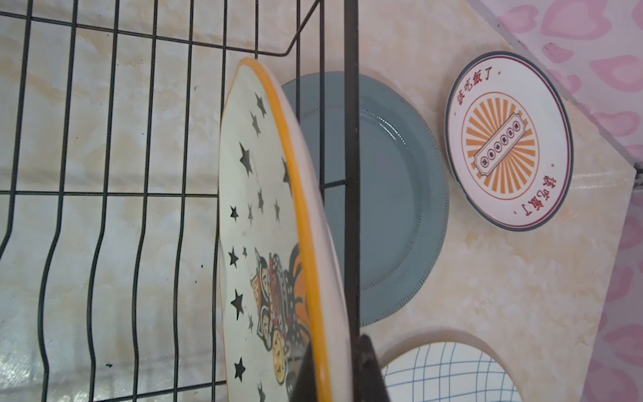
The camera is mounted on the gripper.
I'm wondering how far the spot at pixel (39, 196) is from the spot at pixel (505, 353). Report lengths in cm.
47.0 centimeters
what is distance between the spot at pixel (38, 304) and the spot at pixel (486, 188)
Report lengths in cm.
42.5 centimeters
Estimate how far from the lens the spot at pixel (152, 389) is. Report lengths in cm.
26.6 centimeters
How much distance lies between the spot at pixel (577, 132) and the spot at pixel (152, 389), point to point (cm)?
56.7 centimeters
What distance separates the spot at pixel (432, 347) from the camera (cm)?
33.5 centimeters
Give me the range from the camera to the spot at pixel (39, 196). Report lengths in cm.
24.4 centimeters
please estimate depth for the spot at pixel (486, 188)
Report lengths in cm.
37.3 centimeters
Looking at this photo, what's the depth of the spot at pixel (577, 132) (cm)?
43.4 centimeters
